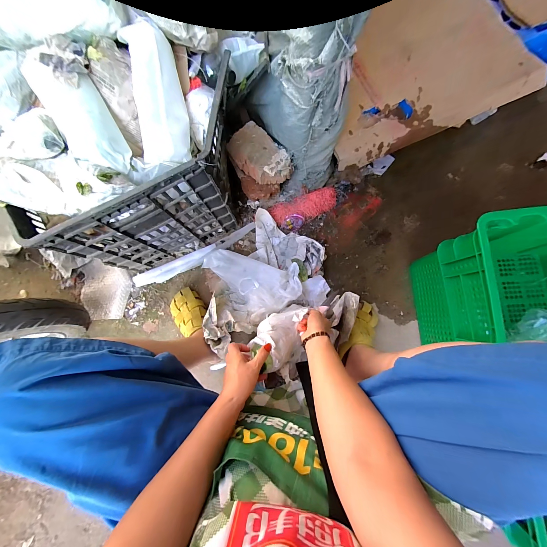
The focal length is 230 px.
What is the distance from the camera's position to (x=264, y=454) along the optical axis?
1.078ft

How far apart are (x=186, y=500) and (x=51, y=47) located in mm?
845

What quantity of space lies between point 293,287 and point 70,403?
0.53 metres

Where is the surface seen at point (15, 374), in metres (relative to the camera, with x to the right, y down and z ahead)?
(-0.308, 0.121, 0.281)

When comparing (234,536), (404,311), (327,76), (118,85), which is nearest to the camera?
(234,536)

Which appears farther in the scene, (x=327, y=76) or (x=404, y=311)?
(x=404, y=311)

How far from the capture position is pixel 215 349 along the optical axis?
0.64 meters

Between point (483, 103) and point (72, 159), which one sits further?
point (483, 103)

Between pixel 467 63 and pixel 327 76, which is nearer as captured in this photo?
pixel 327 76

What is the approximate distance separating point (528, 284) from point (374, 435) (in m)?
0.79

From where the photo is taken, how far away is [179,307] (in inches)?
28.99

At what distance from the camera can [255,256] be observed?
0.75 m

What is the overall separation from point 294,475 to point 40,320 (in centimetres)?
63.2

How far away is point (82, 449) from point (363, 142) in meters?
0.86

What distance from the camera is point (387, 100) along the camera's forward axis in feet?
2.27

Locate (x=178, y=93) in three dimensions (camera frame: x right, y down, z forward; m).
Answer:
(-0.211, -0.403, 0.524)

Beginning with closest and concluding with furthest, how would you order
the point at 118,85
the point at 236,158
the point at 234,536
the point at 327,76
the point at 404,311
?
the point at 234,536
the point at 327,76
the point at 118,85
the point at 236,158
the point at 404,311

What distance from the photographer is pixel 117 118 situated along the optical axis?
52.6cm

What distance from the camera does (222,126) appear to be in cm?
56.9

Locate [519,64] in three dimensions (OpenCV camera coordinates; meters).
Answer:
(0.709, -0.603, 0.677)

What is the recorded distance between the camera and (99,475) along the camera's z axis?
0.976 feet

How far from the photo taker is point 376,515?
0.789 feet

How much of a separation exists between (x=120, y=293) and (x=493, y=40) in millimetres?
1394
